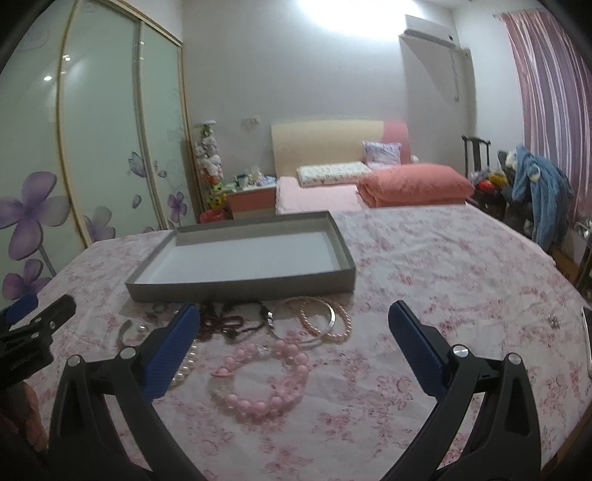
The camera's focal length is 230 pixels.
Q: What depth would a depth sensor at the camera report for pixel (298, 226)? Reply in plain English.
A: 0.43 m, roughly.
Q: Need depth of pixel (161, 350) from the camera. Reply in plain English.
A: Maybe 0.06 m.
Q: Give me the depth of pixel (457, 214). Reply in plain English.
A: Close to 0.45 m.
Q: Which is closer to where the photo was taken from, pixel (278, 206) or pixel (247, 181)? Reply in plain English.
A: Should be pixel (278, 206).
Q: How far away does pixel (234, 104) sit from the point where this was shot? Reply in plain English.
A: Its depth is about 1.93 m.
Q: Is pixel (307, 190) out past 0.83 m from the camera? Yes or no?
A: Yes.
